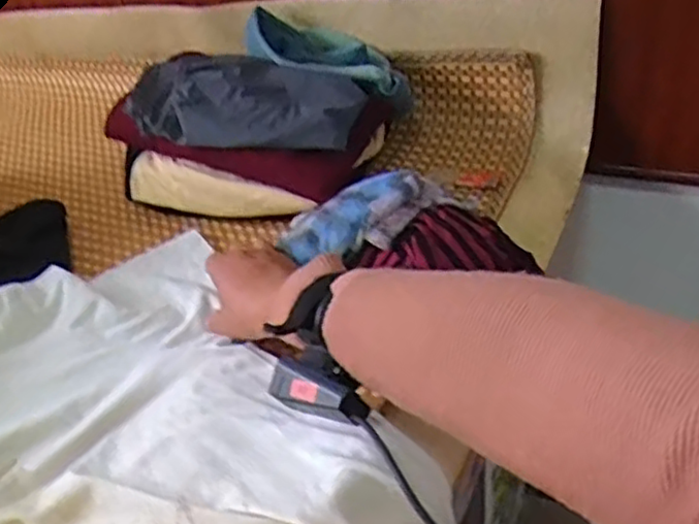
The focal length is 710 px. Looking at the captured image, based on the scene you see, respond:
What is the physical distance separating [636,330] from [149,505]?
1.118ft

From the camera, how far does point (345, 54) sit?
805 mm

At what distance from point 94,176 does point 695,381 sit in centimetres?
82.9

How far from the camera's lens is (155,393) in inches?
22.57

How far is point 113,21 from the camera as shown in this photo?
3.295 feet

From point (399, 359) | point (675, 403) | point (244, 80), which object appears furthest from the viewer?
point (244, 80)

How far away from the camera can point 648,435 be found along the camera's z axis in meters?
0.261

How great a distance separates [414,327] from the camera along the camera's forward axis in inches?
15.03

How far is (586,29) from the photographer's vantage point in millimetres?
726

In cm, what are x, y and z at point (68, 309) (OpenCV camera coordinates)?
(-26.2, 4.5, 66.2)

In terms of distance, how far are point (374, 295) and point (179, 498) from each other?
200mm

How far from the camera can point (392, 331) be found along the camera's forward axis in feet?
1.290

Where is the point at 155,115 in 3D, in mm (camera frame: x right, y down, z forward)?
(-201, -152, 735)

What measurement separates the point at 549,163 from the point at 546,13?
0.516ft

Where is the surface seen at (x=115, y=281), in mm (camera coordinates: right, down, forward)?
(-233, 19, 705)

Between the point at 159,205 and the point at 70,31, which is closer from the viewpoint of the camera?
the point at 159,205

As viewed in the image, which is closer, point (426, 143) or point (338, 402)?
point (338, 402)

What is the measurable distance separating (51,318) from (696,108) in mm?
721

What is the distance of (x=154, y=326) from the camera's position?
2.115ft

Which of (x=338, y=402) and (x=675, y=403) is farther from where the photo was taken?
(x=338, y=402)

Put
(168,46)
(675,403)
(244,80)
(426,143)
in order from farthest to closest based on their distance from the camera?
1. (168,46)
2. (426,143)
3. (244,80)
4. (675,403)

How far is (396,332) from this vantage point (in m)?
0.391

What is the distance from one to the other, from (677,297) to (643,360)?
73.5 cm
